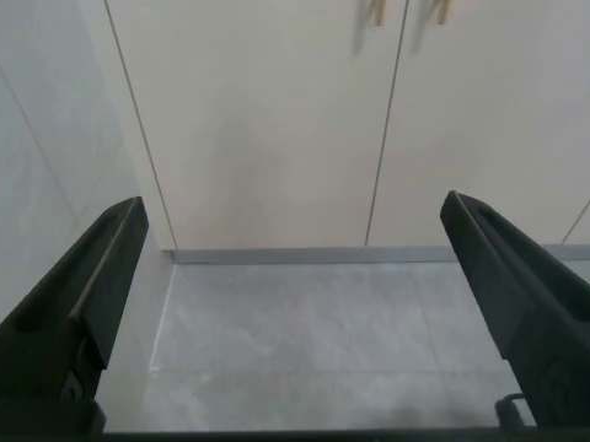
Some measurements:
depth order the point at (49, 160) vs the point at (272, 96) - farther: the point at (272, 96)
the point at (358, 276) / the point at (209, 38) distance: 0.598 meters
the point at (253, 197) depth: 0.737 meters
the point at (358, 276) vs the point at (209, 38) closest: the point at (209, 38)
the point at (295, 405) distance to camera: 0.707 meters
